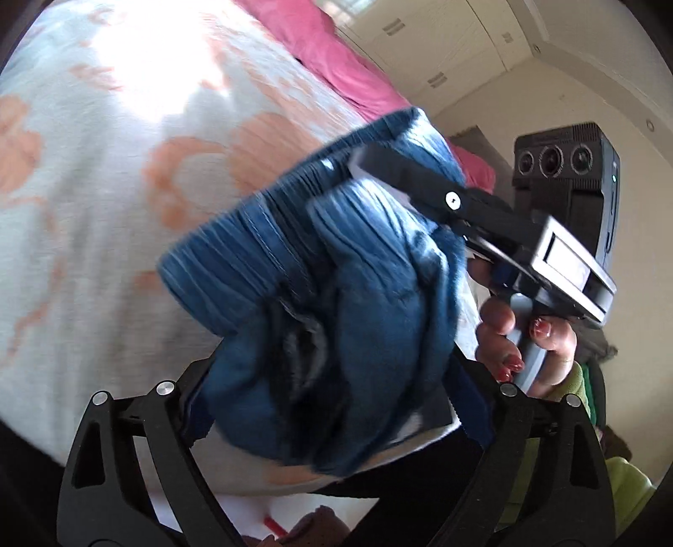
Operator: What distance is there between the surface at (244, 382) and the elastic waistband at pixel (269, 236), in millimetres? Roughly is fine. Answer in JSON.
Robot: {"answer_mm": 58}
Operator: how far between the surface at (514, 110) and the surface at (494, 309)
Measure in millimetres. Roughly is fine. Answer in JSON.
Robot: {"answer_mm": 2930}
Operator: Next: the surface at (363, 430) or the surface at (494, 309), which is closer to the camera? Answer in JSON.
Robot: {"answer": "surface at (363, 430)"}
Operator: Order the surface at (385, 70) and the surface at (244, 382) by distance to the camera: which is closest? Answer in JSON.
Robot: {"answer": "surface at (244, 382)"}
